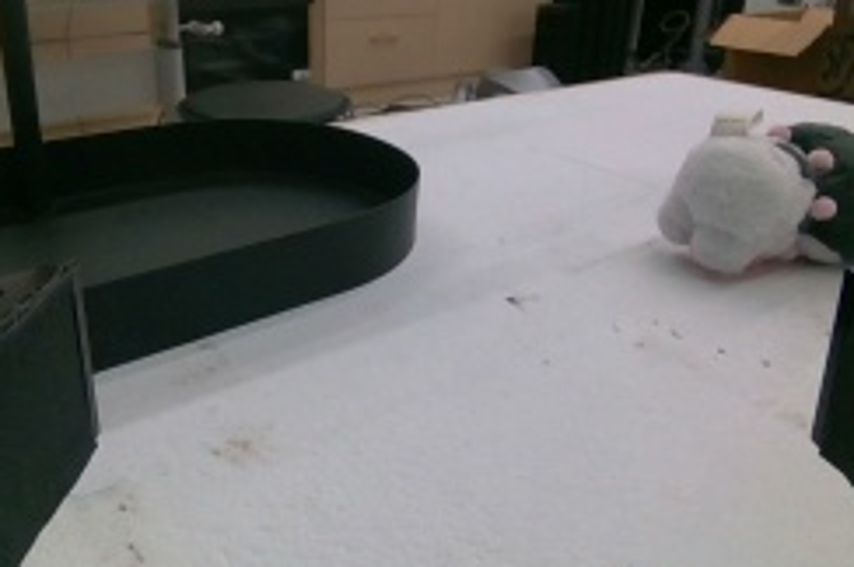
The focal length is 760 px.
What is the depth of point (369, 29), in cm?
304.2
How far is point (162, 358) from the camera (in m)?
0.25
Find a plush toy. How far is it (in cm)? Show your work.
Position in the image: (796, 194)
Edges: (824, 127), (824, 260)
Apparent span = 260 − 127 = 133 px
True span ≈ 5.6 cm
Depth = focal length × true span / apparent span = 760 × 5.6 / 133 = 32.0 cm
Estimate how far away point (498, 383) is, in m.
0.24
